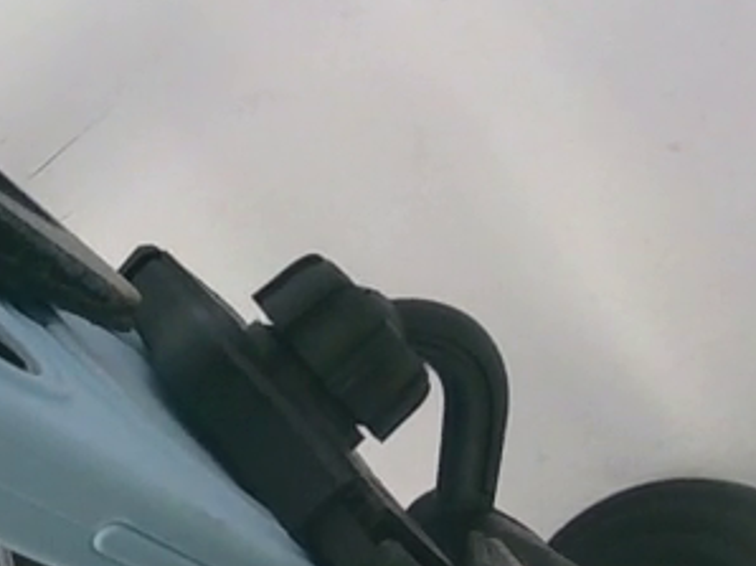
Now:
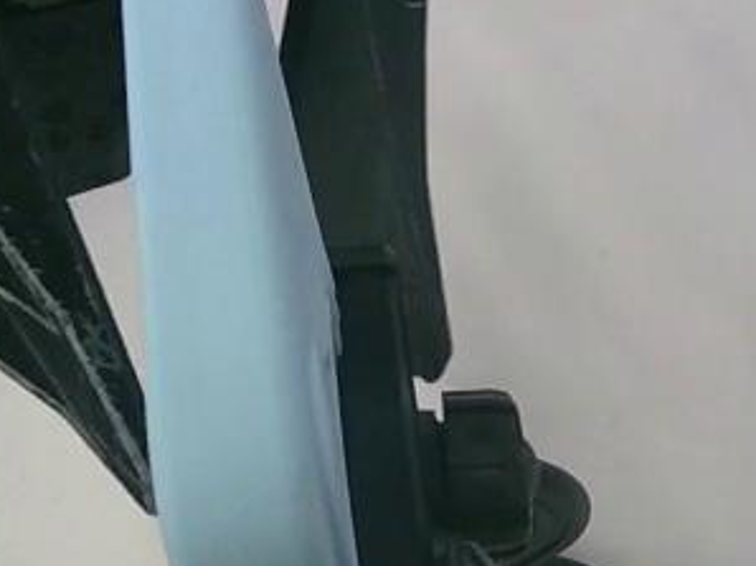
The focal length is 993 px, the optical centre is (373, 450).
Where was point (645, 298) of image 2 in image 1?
[725, 199]
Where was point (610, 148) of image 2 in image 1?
[668, 14]
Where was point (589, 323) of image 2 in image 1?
[661, 240]
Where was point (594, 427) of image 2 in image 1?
[677, 367]
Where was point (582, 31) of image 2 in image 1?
out of view
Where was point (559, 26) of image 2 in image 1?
out of view
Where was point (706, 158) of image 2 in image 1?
out of view
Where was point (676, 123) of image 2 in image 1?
out of view
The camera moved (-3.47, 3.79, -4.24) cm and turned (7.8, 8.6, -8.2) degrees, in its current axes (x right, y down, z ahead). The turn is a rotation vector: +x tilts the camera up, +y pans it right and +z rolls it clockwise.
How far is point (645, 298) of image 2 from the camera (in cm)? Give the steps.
In image 1: (725, 199)
Lens distortion: small
Without the rotation = (725, 199) rotated by (-7.8, -8.6, 8.2) degrees = (580, 385)
Parallax in y = 385 - 298 = 87 px
Pixels from centre = 385 - 450 = -65 px
Depth = (focal length × move down - pixels from centre × move ahead) / parallax = (993 × 3.79 - (-65) × (-4.24)) / 87 = (3763.47 - 275.6) / 87 = 3487.87 / 87 = 40.1 cm
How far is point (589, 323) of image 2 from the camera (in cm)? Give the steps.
In image 1: (661, 240)
Lens distortion: small
Without the rotation = (661, 240) rotated by (-7.8, -8.6, 8.2) degrees = (518, 413)
Parallax in y = 413 - 323 = 90 px
Pixels from centre = 413 - 450 = -37 px
Depth = (focal length × move down - pixels from centre × move ahead) / parallax = (993 × 3.79 - (-37) × (-4.24)) / 90 = (3763.47 - 156.88) / 90 = 3606.59 / 90 = 40.1 cm
